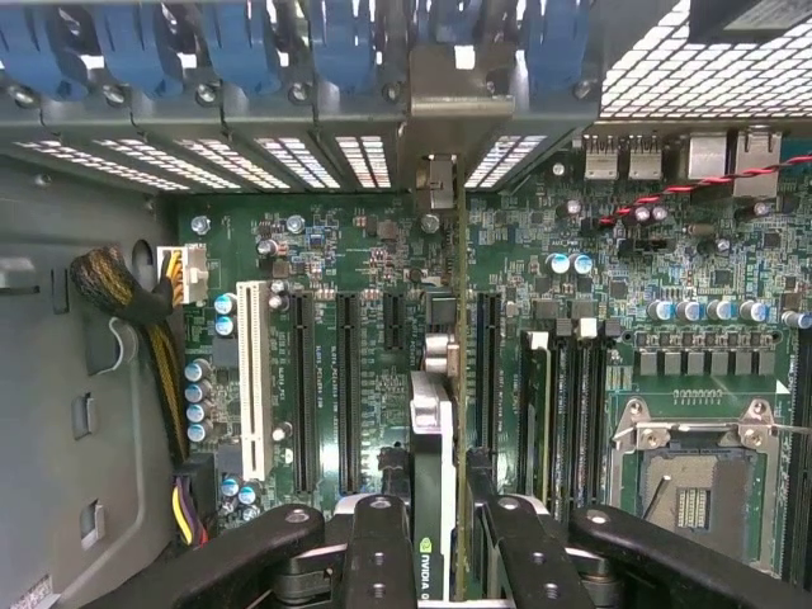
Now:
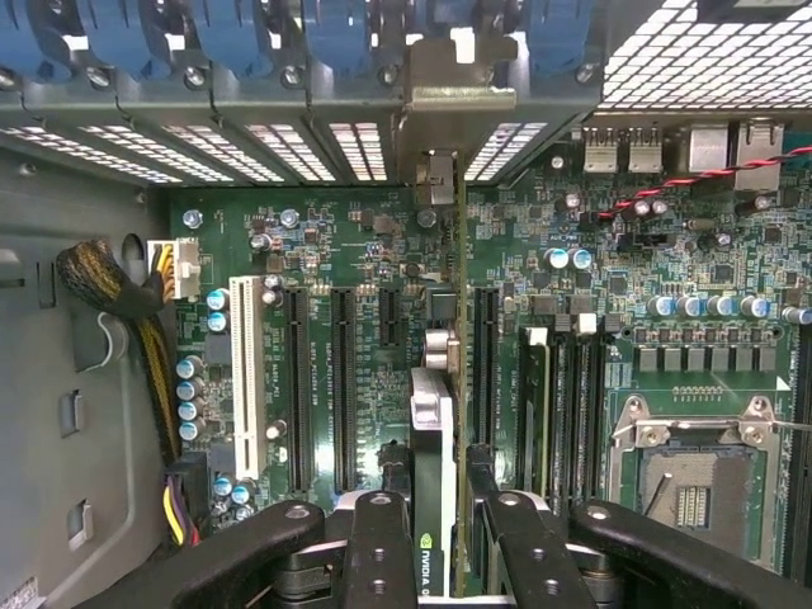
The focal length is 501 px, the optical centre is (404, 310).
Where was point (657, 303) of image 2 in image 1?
[657, 308]
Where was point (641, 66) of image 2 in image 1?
[639, 78]
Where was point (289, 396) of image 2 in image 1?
[295, 398]
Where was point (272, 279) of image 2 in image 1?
[278, 284]
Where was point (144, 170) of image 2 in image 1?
[153, 179]
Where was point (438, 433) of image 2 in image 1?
[437, 437]
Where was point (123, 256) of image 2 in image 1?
[133, 262]
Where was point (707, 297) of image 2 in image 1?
[706, 302]
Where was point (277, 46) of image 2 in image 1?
[285, 64]
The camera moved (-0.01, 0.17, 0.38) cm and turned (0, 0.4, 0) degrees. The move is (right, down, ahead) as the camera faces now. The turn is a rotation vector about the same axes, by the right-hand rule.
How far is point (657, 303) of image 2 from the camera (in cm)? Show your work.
Match in image 1: (657, 308)
Lens distortion: small
Corrected for the turn = (657, 308) rotated by (0, -0.4, 0) degrees = (653, 308)
Disparity in y = 308 - 303 = 5 px, too small to triangulate
Depth ~ 20.9 cm
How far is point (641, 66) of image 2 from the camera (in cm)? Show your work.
Match in image 1: (639, 78)
Lens distortion: small
Corrected for the turn = (639, 78) rotated by (0, -0.4, 0) degrees = (635, 79)
Disparity in y = 79 - 66 = 13 px
Pixels from centre = 79 - 310 = -231 px
Depth = (focal length * move down - pixels from centre * move ahead) / disparity = (501 * 0.17 - (-231) * 0.38) / 13 = (85.17 - (-87.78)) / 13 = 172.95 / 13 = 13.3 cm
